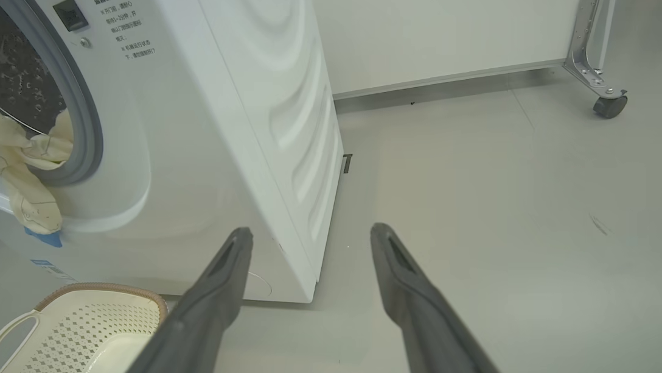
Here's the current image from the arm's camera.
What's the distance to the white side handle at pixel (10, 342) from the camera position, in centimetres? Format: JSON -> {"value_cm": 41.2}
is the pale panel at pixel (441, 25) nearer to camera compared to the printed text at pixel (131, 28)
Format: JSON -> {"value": false}
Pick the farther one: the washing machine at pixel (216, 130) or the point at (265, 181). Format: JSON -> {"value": "point at (265, 181)"}
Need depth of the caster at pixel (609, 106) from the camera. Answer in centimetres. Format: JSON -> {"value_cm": 69.8}
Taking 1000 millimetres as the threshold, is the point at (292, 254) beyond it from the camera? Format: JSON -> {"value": false}
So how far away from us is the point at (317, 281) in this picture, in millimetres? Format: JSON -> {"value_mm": 504}
